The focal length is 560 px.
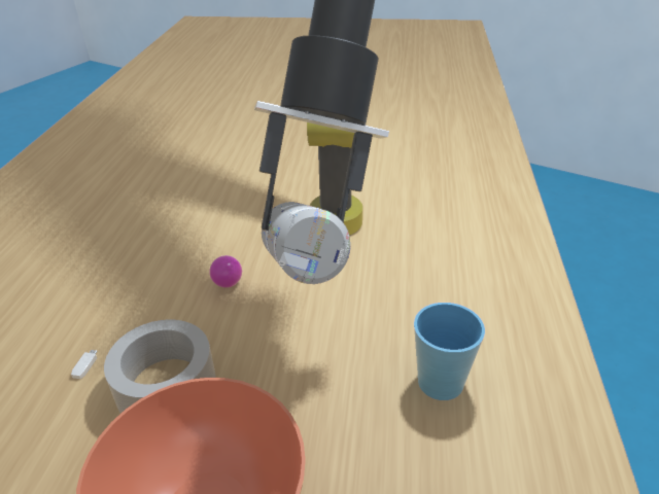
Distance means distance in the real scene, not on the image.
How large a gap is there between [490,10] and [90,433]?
8.335 feet

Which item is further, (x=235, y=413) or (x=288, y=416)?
(x=235, y=413)

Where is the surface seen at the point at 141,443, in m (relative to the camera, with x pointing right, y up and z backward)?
(-0.173, -0.181, -0.517)

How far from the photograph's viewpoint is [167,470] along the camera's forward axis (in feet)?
1.72

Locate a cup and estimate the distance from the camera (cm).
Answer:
[449,333], 60.7 cm

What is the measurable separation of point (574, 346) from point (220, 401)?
408 millimetres

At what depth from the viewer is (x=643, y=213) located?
2449 mm

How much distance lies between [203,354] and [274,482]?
0.15m

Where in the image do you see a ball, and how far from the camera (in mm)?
(226, 271), 722 mm

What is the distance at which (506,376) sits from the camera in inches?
24.44

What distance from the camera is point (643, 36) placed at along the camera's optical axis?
7.515 ft

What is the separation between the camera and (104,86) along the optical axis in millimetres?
1347

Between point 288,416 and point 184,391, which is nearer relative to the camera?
point 288,416

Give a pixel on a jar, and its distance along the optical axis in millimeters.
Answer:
[307,242], 458 millimeters

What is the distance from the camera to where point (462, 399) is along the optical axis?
59.7cm

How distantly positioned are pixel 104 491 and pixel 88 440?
0.346 ft

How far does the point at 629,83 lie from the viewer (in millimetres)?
2407

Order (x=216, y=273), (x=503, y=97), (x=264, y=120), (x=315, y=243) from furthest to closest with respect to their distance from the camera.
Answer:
(x=503, y=97) > (x=264, y=120) > (x=216, y=273) > (x=315, y=243)

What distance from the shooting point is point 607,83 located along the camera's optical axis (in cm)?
245.4

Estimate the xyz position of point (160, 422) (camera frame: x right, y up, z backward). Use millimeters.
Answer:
(-160, -165, -528)
